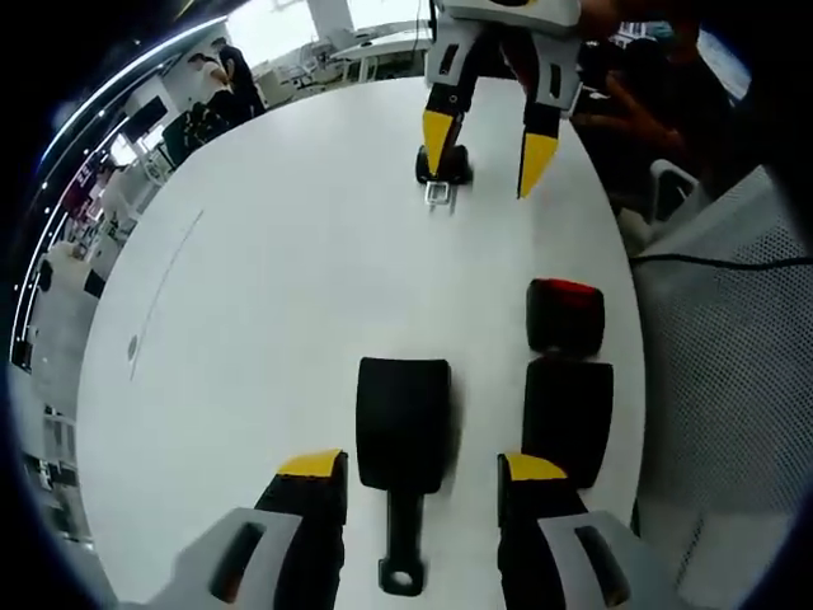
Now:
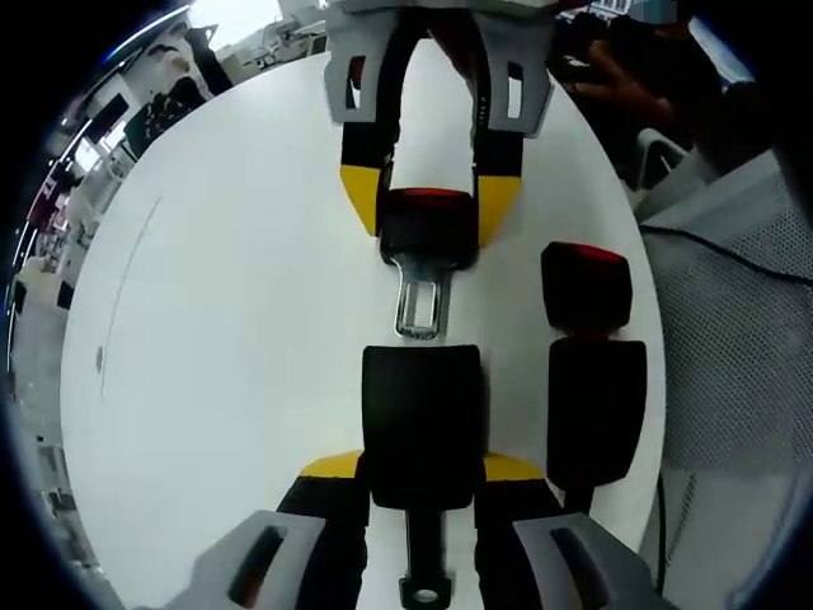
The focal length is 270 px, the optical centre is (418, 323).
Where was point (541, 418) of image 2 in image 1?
[516, 429]
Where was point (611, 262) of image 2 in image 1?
[586, 295]
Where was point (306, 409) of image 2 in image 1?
[316, 404]
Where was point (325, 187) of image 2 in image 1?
[347, 218]
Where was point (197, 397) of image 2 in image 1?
[221, 387]
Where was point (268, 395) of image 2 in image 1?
[285, 390]
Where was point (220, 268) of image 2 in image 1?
[252, 280]
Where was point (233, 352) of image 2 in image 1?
[258, 352]
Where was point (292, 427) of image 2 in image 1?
[302, 418]
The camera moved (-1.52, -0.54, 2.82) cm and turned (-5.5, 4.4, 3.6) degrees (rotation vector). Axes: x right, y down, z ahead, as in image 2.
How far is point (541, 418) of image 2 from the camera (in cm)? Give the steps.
Match in image 1: (516, 429)
Lens distortion: too large to triangulate
Depth by eye ≈ 12.8 cm
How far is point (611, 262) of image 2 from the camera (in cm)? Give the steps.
Match in image 1: (586, 295)
Lens distortion: too large to triangulate
Depth by eye ≈ 11.7 cm
